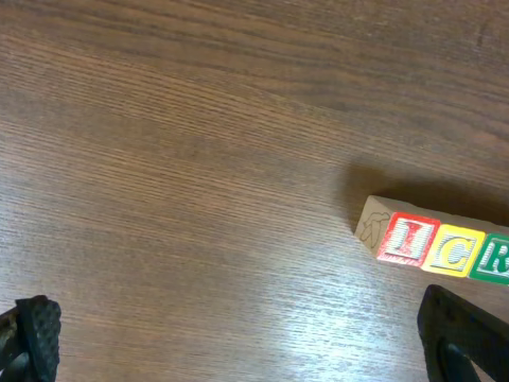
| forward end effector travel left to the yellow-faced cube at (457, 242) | 9 centimeters |
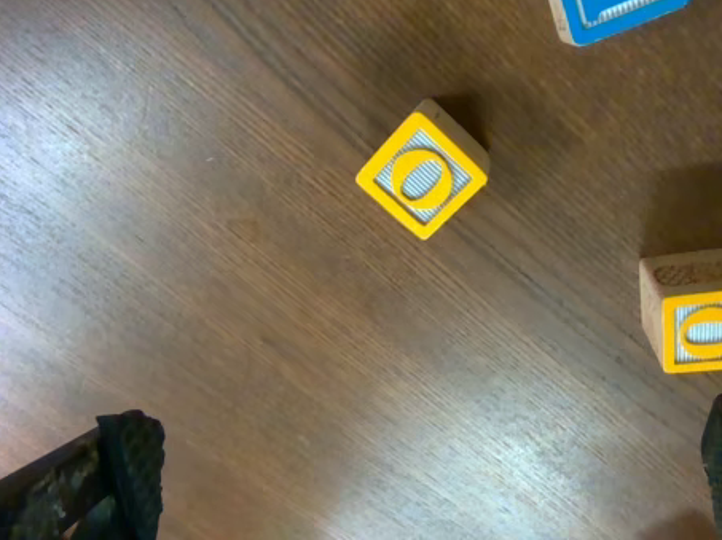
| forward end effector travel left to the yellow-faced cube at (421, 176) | 8 centimeters |
